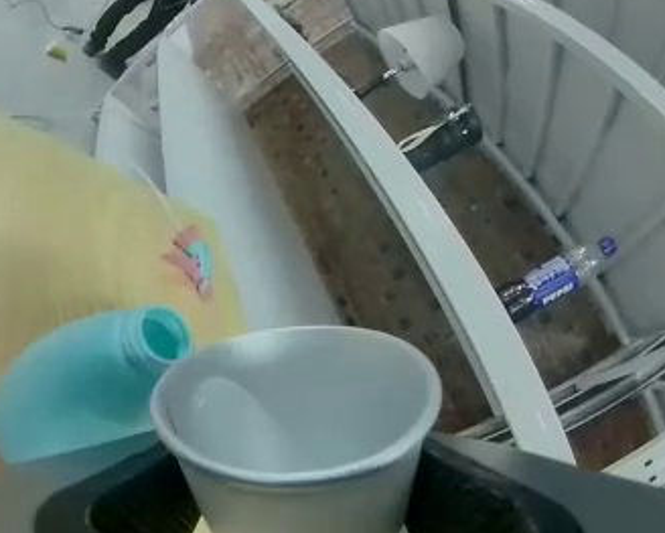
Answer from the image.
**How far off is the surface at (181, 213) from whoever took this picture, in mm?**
394 mm

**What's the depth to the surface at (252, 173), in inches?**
44.9 in

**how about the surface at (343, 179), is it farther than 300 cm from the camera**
no

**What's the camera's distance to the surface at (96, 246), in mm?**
244 mm

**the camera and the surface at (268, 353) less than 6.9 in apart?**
yes

